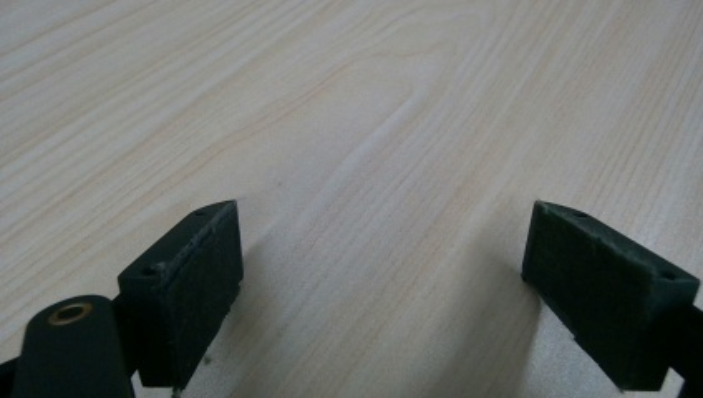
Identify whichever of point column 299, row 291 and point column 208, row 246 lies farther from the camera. I'd go with point column 299, row 291.
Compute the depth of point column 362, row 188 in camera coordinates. Roughly 11.4 centimeters from the viewpoint.
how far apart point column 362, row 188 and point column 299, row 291 About 3.7 centimeters apart.
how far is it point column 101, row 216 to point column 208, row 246 Roughly 6.0 centimeters in a straight line.
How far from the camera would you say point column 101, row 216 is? Around 11.0 centimeters.
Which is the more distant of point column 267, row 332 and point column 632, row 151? It would be point column 632, row 151.
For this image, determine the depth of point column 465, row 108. Approximately 13.0 centimeters.
